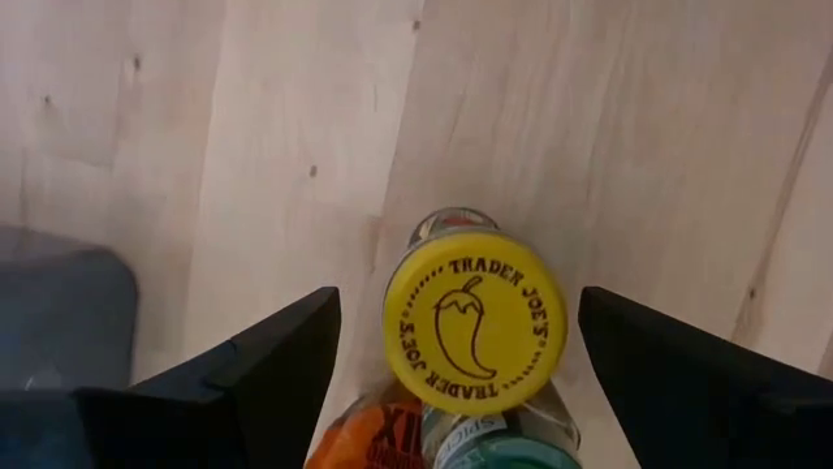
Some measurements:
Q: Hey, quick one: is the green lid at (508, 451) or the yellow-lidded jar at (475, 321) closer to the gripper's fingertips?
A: the yellow-lidded jar
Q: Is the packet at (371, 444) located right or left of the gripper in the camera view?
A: left
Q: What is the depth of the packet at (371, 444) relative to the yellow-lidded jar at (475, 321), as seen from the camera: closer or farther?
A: farther
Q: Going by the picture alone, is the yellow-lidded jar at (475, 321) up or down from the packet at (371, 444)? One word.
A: up
